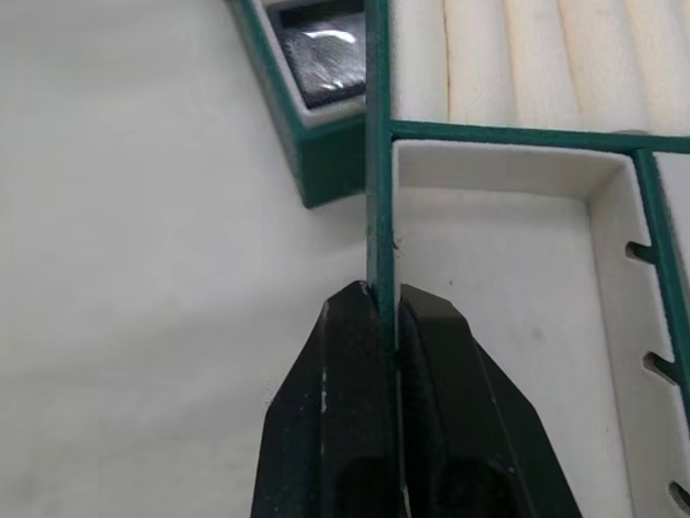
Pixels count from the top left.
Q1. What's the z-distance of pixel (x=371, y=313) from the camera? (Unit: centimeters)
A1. 7.9 cm.

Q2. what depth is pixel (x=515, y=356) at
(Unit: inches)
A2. 4.4 in.

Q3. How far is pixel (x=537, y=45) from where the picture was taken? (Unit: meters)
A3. 0.119 m.

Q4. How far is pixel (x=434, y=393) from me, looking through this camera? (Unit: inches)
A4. 2.6 in.

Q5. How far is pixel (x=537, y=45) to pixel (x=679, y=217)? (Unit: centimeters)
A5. 5.1 cm.

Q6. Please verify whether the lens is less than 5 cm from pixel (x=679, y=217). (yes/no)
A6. No.

